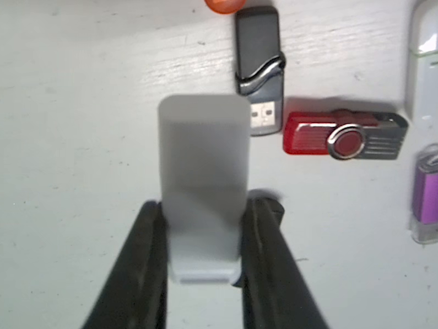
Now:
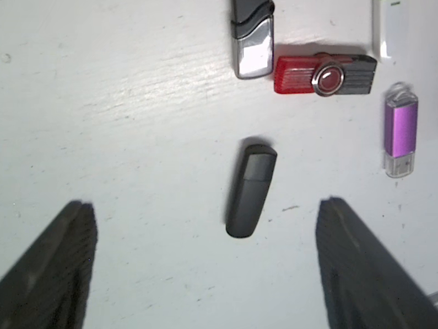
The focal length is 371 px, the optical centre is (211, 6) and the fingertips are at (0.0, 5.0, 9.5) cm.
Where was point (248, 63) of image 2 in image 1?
[253, 119]
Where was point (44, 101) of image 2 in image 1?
[34, 142]
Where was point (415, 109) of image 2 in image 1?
out of view
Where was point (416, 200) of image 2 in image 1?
out of view
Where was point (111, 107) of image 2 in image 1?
[104, 152]
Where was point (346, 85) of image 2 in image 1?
[368, 150]
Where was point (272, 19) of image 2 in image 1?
[283, 74]
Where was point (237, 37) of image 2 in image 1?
[241, 93]
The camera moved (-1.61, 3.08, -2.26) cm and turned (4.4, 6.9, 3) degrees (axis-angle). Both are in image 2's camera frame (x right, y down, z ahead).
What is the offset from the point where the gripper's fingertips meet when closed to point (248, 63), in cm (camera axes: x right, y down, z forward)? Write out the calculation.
Match in image 1: (253, 119)
Lens distortion: small
With the camera's turn undone = (253, 119) rotated by (-4.4, -6.9, -3) degrees = (215, 149)
Disparity in y = 149 − 63 = 86 px
Pixels from centre = 149 − 6 = 143 px
Depth = (focal length × move down − pixels from centre × move ahead) / disparity = (371 × 3.08 − 143 × (-2.26)) / 86 = (1142.68 − (-323.18)) / 86 = 1465.86 / 86 = 17.0 cm
Right of the camera ≈ 1.7 cm
Down from the camera ≈ 2.4 cm
Offset = (right, down, depth) − fingertips = (1.7, 2.4, 17.0) − (0.0, 5.0, 9.5) = (1.7, -2.6, 7.5) cm
If I closed now, would that point be between the fingertips? no
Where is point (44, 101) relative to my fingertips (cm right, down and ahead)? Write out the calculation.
Match in image 1: (34, 142)
Lens distortion: small
With the camera's turn undone = (34, 142) rotated by (-4.4, -6.9, -3) degrees = (-23, 198)
Disparity in y = 198 − 101 = 97 px
Pixels from centre = 198 − 6 = 192 px
Depth = (focal length × move down − pixels from centre × move ahead) / disparity = (371 × 3.08 − 192 × (-2.26)) / 97 = (1142.68 − (-433.92)) / 97 = 1576.6 / 97 = 16.3 cm
Right of the camera ≈ -7.3 cm
Down from the camera ≈ 3.9 cm
Offset = (right, down, depth) − fingertips = (-7.3, 3.9, 16.3) − (0.0, 5.0, 9.5) = (-7.3, -1.1, 6.8) cm
If I closed now, would that point be between the fingertips? no
